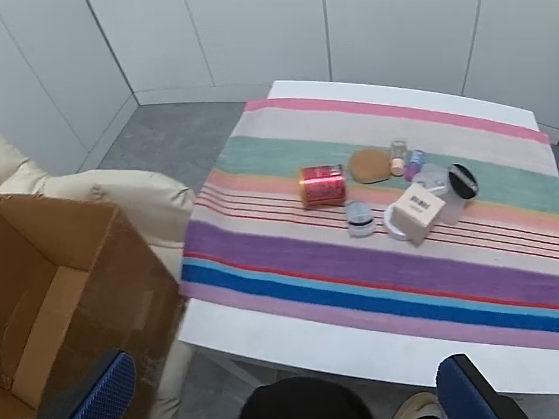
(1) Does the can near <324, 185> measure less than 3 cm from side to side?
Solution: No.
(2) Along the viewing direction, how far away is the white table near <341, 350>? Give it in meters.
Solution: 0.425
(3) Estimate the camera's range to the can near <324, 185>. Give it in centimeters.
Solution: 48.7
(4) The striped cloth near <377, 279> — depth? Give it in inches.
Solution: 18.2
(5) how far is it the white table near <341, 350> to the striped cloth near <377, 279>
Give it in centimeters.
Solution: 10.4
